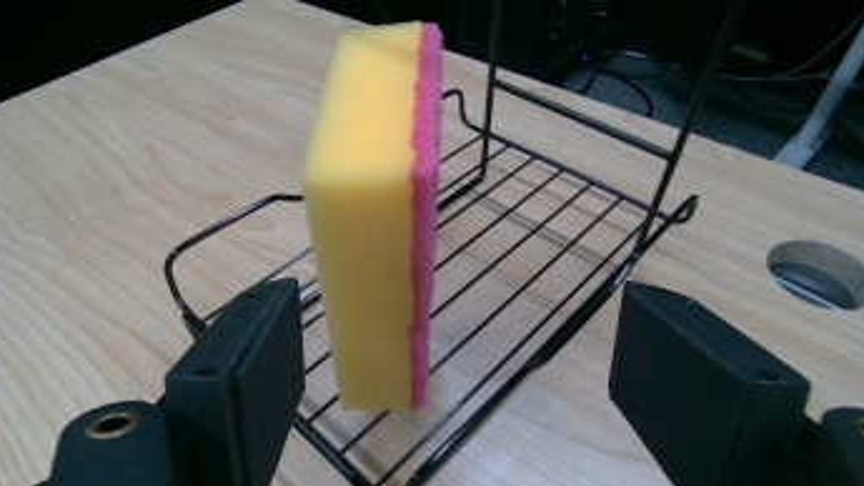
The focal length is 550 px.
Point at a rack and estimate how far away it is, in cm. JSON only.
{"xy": [532, 271], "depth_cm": 29.0}
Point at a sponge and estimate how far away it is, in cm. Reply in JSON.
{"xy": [369, 181], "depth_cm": 11.7}
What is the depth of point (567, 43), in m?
1.564
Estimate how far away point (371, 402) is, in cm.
18.8
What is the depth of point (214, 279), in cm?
29.6
